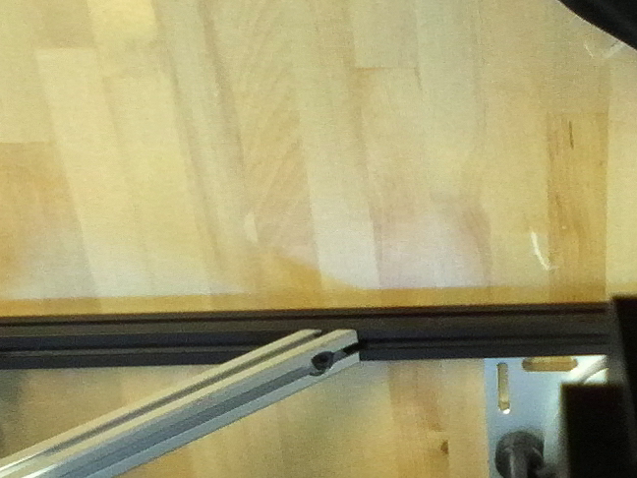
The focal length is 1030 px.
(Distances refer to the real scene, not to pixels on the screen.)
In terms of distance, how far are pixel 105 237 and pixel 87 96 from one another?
7.1 centimetres

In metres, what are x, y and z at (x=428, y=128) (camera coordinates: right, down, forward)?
(0.051, -0.051, 0.480)

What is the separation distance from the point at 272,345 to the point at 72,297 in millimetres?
113

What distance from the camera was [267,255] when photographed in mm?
524

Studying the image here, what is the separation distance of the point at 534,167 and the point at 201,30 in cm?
16.0

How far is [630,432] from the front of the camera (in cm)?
12.1

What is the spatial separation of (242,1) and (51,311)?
19.5cm

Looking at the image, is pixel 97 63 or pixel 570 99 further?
pixel 97 63

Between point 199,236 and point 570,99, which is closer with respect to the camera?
point 570,99

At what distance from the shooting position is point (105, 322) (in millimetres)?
554

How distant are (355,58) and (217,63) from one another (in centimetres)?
6.2

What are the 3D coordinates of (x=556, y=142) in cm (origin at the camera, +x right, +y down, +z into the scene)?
(11.0, -4.5, 47.0)

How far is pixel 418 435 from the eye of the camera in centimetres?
55.4

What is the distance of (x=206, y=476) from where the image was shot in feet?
1.943

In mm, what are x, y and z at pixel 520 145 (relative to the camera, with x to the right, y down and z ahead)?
(93, -44, 474)

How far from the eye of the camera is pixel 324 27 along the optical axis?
0.471 m

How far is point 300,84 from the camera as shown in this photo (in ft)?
1.589

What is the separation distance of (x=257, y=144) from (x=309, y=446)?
0.173 meters

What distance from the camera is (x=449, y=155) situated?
1.587 feet

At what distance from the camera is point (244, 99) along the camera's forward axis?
1.616 ft

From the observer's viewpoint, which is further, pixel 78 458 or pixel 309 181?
pixel 309 181
